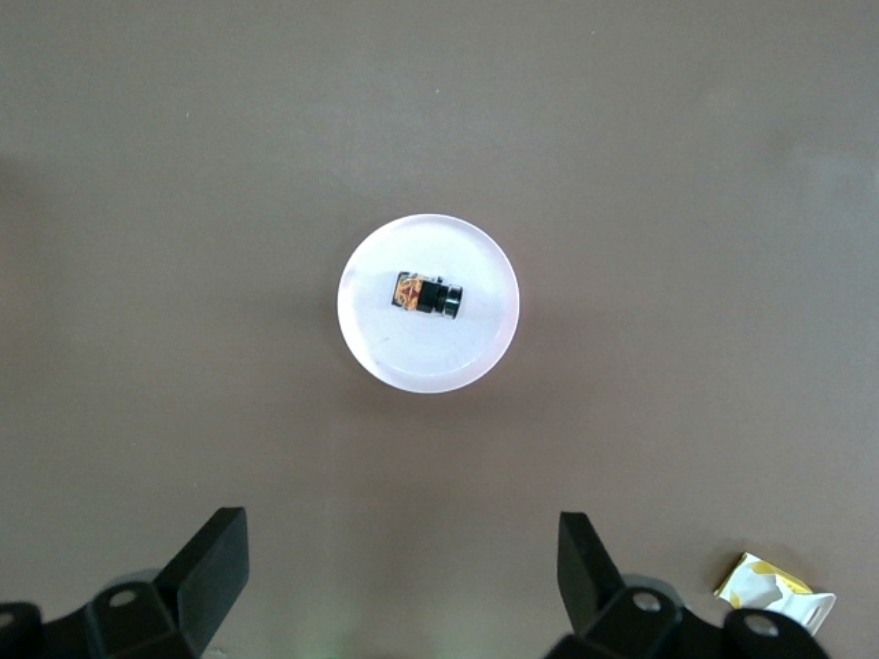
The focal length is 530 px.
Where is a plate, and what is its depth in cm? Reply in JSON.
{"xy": [416, 350], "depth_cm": 56.3}
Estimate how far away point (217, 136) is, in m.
0.510
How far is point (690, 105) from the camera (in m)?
0.525
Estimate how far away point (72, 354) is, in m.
0.549
